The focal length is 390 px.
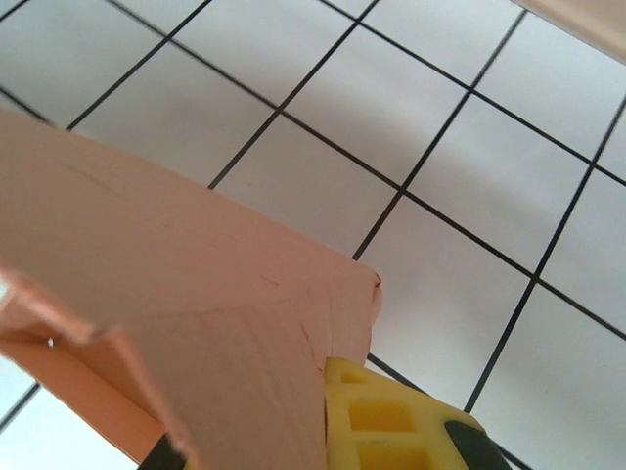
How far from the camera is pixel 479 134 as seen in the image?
0.886ft

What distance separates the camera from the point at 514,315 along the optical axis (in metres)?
0.234

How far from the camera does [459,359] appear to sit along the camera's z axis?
0.733ft

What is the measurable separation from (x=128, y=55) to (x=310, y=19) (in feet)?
0.442

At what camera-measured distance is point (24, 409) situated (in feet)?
0.657

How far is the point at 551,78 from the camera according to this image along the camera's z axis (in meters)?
0.289

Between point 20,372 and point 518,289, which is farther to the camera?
point 518,289

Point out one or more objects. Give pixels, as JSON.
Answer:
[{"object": "card", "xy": [176, 285]}]

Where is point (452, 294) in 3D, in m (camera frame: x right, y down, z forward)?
(0.085, 0.034, 0.235)

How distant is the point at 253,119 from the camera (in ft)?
0.857

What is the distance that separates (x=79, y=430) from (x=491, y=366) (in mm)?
229

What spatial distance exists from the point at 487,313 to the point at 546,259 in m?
0.056

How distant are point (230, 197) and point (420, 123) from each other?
0.140 meters

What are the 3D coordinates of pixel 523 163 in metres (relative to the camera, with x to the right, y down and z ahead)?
(0.146, -0.053, 0.266)

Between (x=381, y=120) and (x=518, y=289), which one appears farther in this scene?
(x=381, y=120)

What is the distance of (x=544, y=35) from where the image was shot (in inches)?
11.86

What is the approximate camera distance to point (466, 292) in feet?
0.774

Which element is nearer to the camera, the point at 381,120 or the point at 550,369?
the point at 550,369
